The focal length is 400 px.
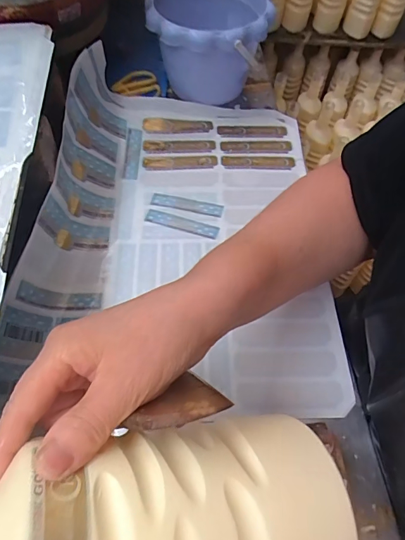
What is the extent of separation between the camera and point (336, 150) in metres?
1.016

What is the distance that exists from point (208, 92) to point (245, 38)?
0.118 meters

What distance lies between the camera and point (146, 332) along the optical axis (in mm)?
209

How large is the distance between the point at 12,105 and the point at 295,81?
116.5 cm

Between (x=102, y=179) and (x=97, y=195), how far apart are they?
0.022 m

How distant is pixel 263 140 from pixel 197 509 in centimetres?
44.8

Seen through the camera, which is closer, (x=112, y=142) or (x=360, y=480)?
(x=360, y=480)

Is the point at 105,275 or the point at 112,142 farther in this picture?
the point at 112,142

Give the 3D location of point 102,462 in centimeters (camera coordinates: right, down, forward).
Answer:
(-4.8, 9.3, 19.2)

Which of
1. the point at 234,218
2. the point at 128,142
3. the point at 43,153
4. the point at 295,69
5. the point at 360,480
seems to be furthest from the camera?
the point at 295,69

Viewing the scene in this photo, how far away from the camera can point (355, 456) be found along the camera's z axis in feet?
1.096

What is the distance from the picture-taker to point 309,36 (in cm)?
119.7

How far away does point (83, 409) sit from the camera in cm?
19.2

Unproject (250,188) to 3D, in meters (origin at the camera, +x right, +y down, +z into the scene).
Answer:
(0.057, -0.098, 0.484)

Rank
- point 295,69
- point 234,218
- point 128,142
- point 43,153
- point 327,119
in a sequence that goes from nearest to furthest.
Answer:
point 43,153 < point 234,218 < point 128,142 < point 327,119 < point 295,69

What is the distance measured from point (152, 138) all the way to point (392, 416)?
41.8 centimetres

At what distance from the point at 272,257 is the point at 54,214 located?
0.796ft

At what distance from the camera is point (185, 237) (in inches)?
17.42

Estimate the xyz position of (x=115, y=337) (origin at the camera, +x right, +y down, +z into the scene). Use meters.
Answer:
(-0.045, 0.035, 0.208)

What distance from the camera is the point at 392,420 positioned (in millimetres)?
258

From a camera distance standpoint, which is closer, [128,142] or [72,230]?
[72,230]

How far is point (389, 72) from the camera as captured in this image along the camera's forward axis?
1.265 m

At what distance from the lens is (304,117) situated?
44.48 inches
